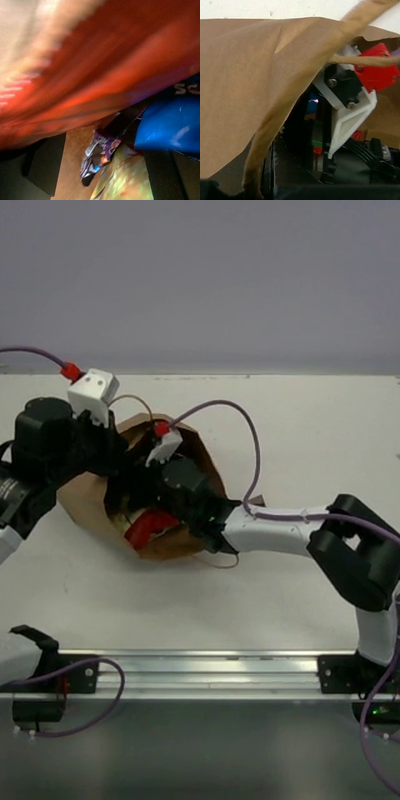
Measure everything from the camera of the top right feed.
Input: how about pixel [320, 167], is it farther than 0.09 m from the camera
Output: Yes
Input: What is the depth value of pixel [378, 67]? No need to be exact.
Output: 13 cm
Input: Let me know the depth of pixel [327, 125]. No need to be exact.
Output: 17 cm
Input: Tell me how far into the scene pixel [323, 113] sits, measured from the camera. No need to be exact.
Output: 18 cm
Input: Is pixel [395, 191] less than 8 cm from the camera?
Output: Yes
